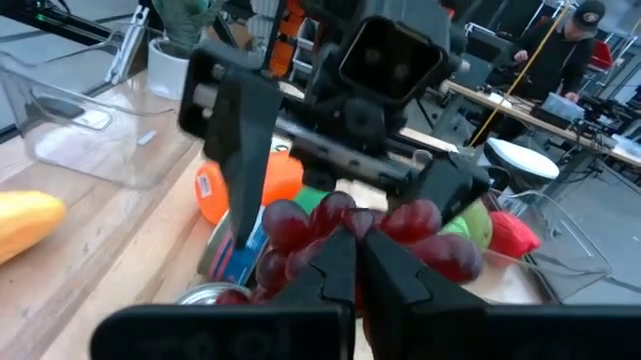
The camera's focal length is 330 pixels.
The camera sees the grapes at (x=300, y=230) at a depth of 11.7 cm.
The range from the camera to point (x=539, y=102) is 235.4 cm.
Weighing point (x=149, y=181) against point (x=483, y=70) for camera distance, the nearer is point (x=149, y=181).
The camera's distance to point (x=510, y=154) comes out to 186.0 cm.
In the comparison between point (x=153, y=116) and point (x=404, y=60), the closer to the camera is point (x=404, y=60).
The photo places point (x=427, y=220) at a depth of 10.9 cm.
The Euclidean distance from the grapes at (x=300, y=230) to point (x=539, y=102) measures 281.2 cm.
